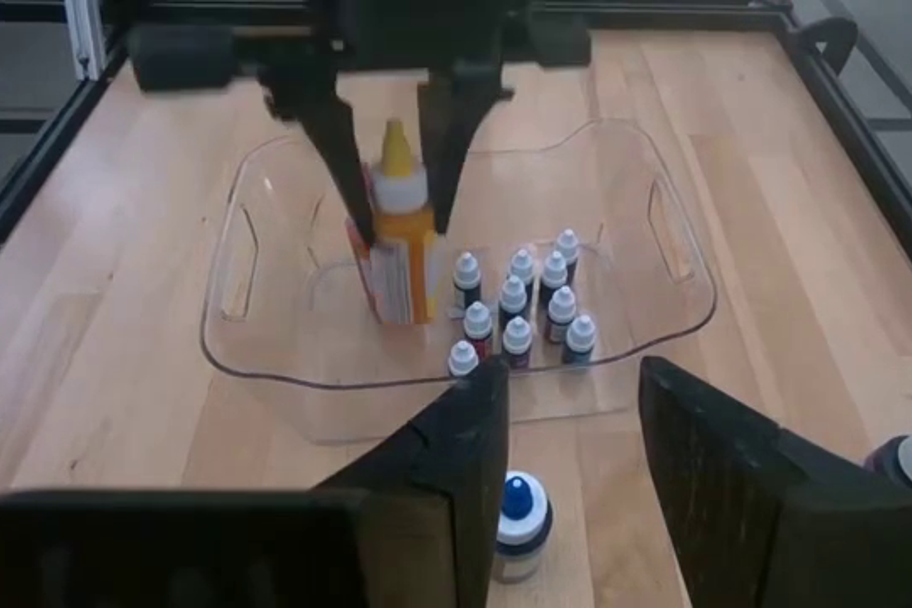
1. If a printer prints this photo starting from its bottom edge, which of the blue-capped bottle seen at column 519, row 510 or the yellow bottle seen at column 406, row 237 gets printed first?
the blue-capped bottle
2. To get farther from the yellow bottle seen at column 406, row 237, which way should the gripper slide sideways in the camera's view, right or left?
right
